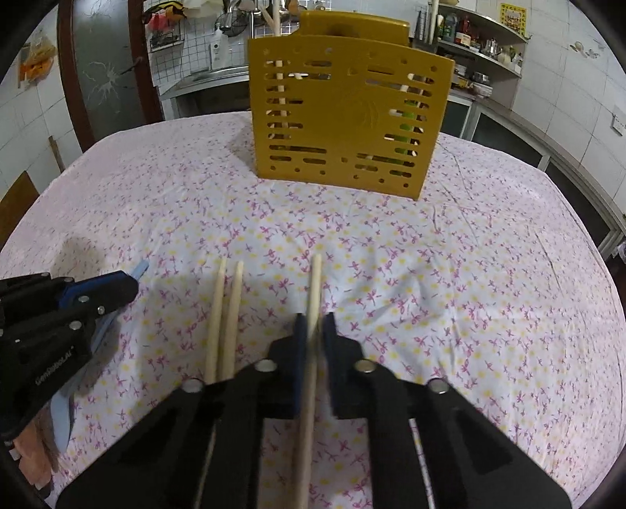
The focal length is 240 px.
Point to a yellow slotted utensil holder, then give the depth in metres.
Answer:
(344,121), 0.161 metres

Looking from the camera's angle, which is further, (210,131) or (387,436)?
(210,131)

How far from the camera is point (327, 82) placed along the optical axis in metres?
0.139

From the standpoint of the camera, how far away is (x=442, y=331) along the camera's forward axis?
121 mm

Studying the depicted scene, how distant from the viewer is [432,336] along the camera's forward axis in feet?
0.393

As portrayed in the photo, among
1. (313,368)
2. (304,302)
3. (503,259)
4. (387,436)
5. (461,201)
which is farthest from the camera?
(461,201)

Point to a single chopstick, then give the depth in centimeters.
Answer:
(315, 282), 14.2 centimeters

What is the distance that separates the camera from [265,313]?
12.8 centimetres

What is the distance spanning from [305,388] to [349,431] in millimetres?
30

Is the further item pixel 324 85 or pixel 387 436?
pixel 324 85

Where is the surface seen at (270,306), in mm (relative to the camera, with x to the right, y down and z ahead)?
(-24, 27, 131)

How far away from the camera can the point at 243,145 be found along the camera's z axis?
0.257 m

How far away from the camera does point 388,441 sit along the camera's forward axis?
0.151ft

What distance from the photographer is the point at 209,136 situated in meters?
0.280

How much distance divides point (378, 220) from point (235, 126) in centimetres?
25.9

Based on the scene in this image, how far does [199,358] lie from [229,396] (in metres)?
0.058

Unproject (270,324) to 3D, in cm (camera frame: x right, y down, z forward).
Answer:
(-2.3, 3.6, 12.5)

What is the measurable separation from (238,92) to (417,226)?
0.899 metres

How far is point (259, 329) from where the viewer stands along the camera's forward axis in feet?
0.401
